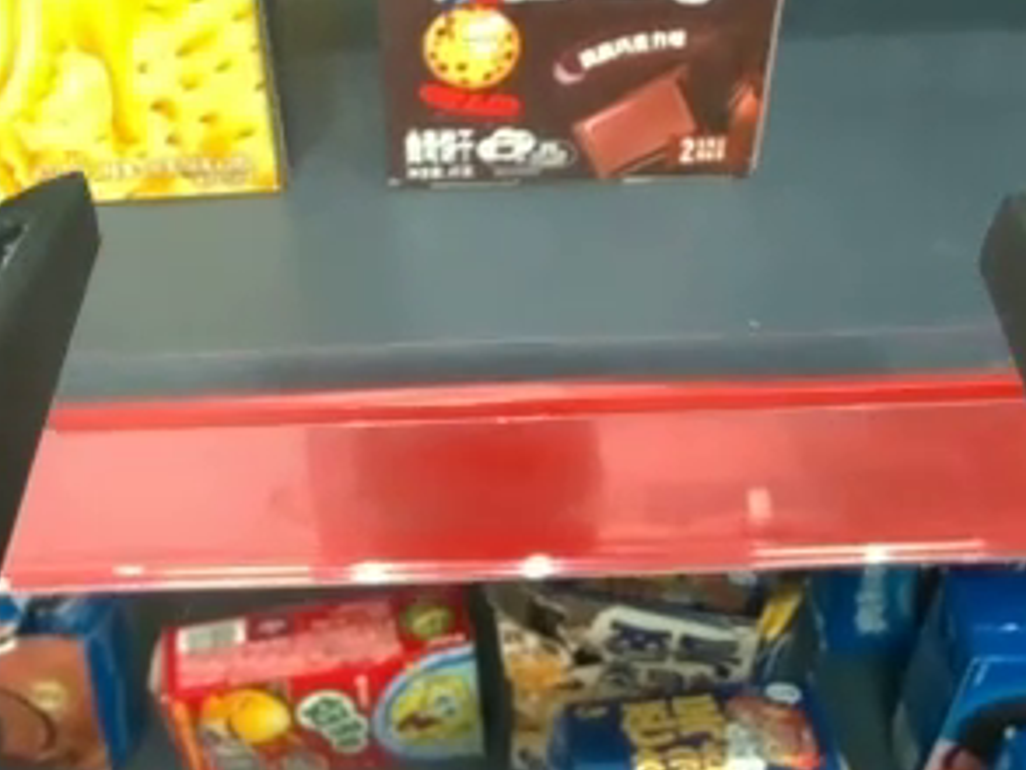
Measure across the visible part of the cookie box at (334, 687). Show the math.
Real size: about 15.5 cm
Opposite edges: (163, 711), (475, 669)
Size in pixels = sqrt((475 - 163)^2 + (711 - 669)^2) = 315 px
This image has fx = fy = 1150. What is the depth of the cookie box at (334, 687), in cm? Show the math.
Distance from the camera = focal length * real size / size in pixels = 1150 * 15.5 / 315 = 56.6 cm
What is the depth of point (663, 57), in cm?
26.3
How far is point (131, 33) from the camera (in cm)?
25.4
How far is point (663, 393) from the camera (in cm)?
23.5
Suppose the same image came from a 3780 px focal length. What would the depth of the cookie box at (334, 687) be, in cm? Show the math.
Distance from the camera = focal length * real size / size in pixels = 3780 * 15.5 / 315 = 186.0 cm
